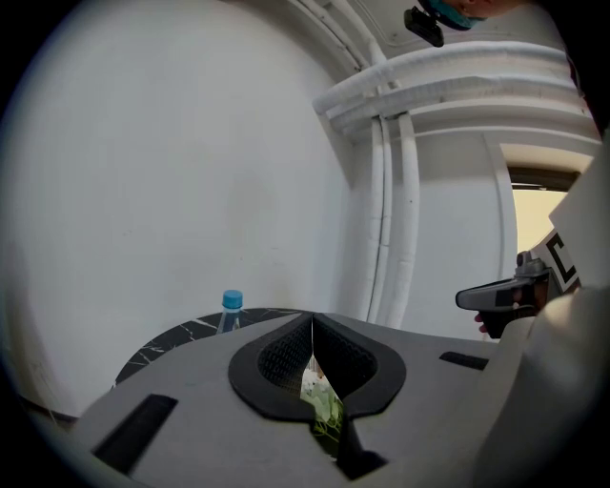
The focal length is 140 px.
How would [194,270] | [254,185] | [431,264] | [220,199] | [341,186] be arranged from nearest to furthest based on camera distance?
[194,270]
[220,199]
[254,185]
[431,264]
[341,186]

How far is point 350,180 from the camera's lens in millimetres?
1082

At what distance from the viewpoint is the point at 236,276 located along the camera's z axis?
545mm

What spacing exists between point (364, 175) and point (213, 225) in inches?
41.91

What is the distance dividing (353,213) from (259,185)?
2.376ft

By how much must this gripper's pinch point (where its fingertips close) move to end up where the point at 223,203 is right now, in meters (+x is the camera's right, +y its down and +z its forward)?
(-0.321, -0.205, 0.378)

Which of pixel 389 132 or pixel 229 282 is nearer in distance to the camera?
pixel 229 282

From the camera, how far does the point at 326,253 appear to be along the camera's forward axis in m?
0.921

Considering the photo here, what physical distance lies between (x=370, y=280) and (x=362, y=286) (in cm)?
5.6

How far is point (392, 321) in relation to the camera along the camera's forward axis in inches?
23.85

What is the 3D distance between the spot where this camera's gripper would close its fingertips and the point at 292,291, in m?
0.671

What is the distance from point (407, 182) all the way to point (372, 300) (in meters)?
0.656

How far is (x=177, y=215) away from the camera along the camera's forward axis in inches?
14.94

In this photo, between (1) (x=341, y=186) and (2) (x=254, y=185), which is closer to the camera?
(2) (x=254, y=185)

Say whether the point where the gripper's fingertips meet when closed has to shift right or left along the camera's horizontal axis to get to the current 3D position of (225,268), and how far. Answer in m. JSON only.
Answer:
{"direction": "left", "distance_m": 0.323}

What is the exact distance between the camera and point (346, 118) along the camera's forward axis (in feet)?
2.657

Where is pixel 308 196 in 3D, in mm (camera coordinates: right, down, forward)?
(9, -263, 784)

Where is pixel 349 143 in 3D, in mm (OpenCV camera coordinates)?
(364, -860, 1062)

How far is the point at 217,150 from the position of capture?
1.441 feet

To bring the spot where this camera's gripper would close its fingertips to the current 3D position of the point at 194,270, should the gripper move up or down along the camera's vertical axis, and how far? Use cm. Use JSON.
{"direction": "down", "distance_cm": 4.1}

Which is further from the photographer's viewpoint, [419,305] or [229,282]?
[419,305]

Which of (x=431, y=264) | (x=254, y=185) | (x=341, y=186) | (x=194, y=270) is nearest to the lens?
(x=194, y=270)

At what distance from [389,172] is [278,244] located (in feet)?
2.376

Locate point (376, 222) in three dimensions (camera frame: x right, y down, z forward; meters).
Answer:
(0.375, -0.115, 0.732)

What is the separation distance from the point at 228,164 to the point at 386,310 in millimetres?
1003

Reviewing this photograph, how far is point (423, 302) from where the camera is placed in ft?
2.196

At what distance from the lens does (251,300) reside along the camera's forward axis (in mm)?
588
